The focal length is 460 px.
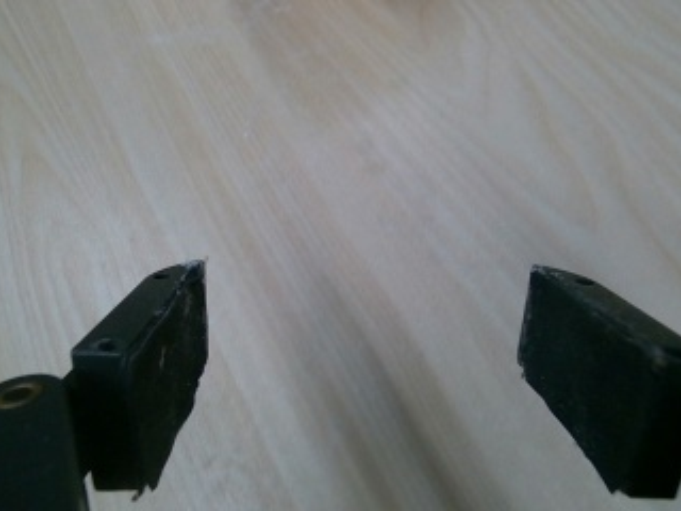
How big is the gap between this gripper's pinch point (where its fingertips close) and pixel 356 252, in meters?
0.051

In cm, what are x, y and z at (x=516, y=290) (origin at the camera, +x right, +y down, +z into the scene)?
(5.7, 1.2, 15.4)

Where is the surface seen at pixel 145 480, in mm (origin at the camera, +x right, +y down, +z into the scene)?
(-30, 35, 69)

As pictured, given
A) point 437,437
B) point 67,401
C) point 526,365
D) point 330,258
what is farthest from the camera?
point 330,258

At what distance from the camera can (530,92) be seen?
0.177m

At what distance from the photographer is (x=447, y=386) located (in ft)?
0.480

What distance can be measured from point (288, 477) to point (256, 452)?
1.3 cm

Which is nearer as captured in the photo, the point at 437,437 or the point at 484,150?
the point at 437,437

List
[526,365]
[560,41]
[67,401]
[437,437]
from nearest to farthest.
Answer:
[67,401] < [526,365] < [437,437] < [560,41]

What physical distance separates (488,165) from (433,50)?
0.055 metres

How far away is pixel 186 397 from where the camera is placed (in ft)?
0.284

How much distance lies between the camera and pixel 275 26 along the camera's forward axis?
19.8cm

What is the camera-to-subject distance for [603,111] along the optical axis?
0.172m

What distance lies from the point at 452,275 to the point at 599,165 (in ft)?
0.216

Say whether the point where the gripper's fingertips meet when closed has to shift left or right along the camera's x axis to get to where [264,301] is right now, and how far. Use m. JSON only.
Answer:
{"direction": "left", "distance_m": 0.030}

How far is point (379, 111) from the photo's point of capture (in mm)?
180

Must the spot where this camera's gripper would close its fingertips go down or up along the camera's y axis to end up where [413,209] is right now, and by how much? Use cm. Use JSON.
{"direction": "up", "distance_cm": 2.5}

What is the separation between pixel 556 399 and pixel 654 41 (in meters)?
0.160

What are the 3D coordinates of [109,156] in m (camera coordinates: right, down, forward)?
(-0.095, -0.041, 0.185)

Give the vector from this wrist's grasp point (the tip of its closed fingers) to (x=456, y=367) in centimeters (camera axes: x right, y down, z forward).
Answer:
(3.3, 2.7, 3.5)

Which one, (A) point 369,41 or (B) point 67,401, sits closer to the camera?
(B) point 67,401

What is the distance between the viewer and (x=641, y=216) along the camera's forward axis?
0.159m

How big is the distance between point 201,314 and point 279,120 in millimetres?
109

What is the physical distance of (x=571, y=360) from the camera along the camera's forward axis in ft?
0.279

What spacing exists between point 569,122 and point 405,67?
6.5 cm

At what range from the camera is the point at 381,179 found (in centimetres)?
17.1

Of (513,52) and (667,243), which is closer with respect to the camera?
(667,243)
